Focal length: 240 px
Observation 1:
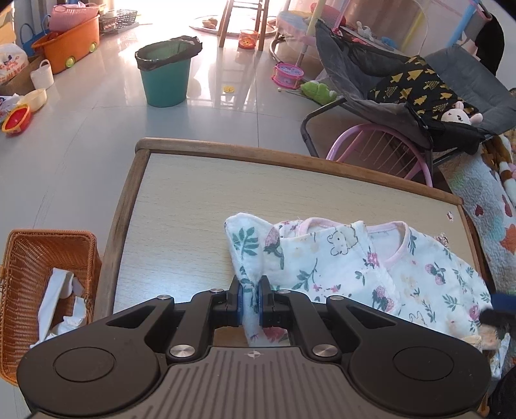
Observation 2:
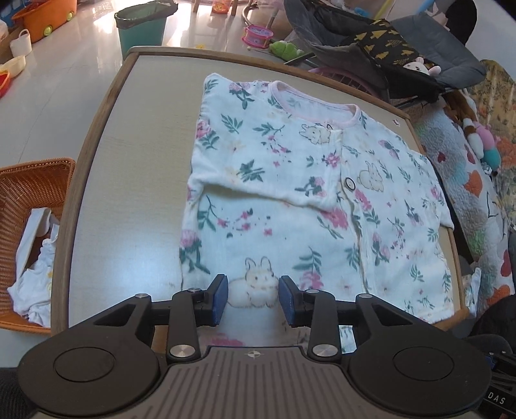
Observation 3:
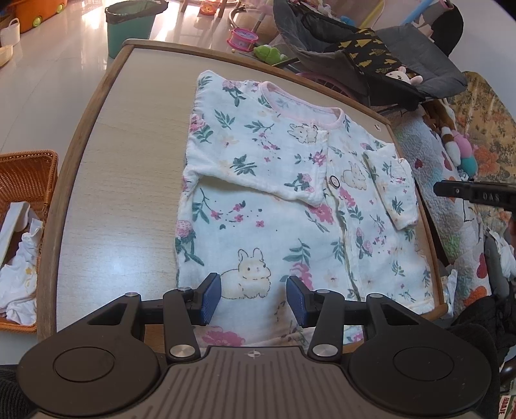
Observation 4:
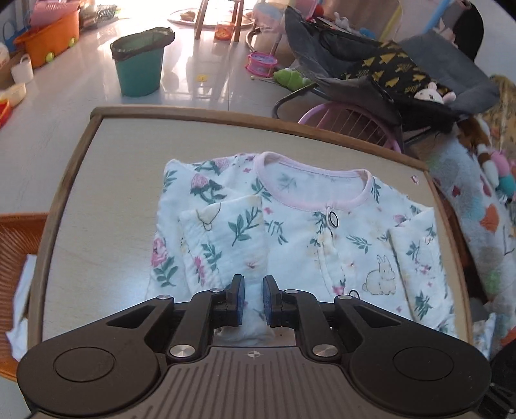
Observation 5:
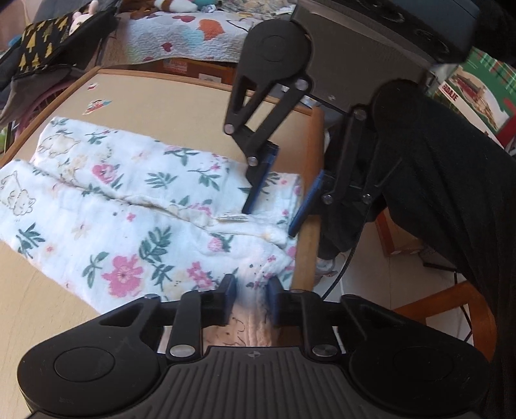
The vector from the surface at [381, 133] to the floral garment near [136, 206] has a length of 17.1 centimeters.
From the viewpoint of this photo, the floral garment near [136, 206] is 15.8 centimeters away.
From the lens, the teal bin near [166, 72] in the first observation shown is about 79.2 centimeters away.
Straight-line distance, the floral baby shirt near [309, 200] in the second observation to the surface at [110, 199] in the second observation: 17.0 centimeters.
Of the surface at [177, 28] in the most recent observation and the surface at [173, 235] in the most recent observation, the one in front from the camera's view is the surface at [173, 235] in the most recent observation.
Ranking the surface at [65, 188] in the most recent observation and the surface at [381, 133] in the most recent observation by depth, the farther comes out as the surface at [65, 188] in the most recent observation.
